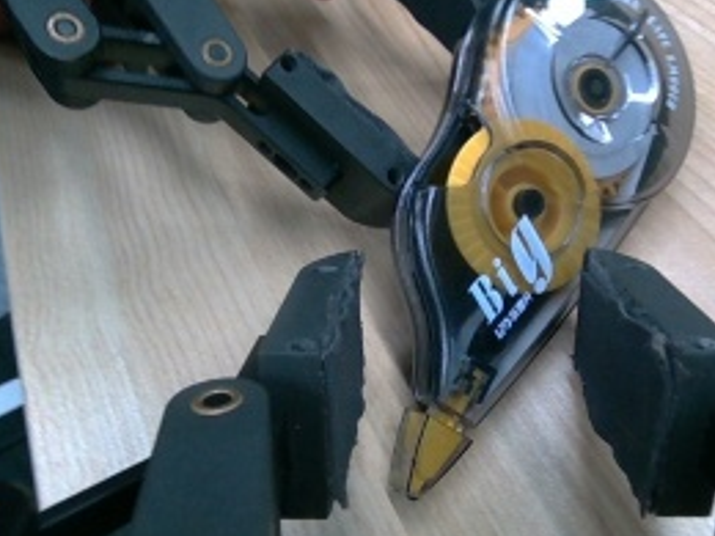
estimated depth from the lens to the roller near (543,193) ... 10.2 cm
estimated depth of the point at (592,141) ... 10.3 cm
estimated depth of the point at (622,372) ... 7.2 cm
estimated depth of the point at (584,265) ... 8.5 cm
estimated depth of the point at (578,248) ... 10.1 cm
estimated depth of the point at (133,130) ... 17.0 cm
